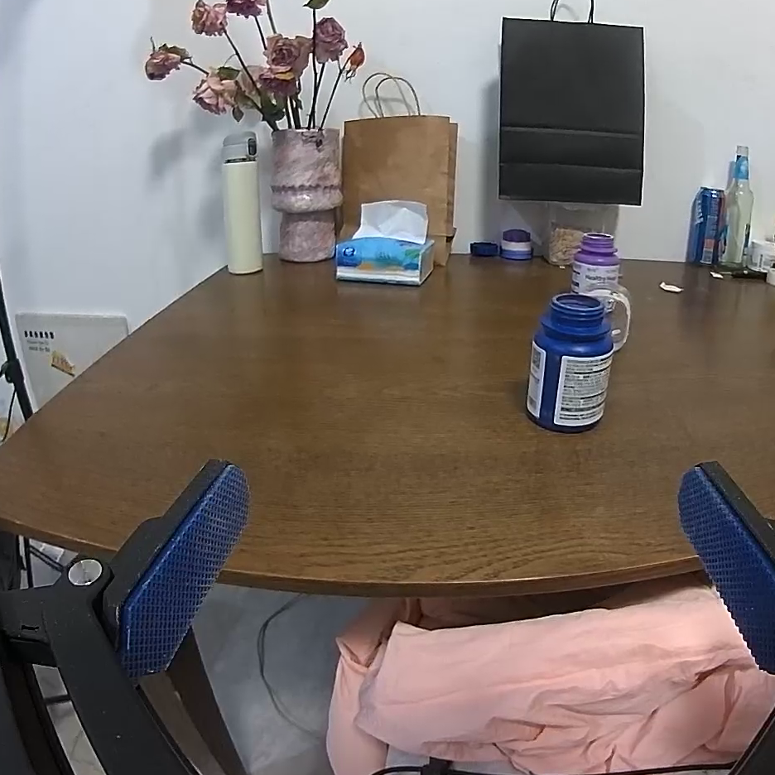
Estimate the physical length of the blue bottle located at (x=570, y=365) from the picture. (Unit: centimeters) Answer in a sentence.
The longest side of the blue bottle located at (x=570, y=365) is approximately 10.7 cm.
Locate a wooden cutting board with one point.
I can't spot any wooden cutting board.
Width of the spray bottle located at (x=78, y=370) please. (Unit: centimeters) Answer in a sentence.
No spray bottle in view, so I can't say.
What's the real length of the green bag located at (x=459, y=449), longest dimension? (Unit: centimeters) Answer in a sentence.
There isn't a green bag in this view.
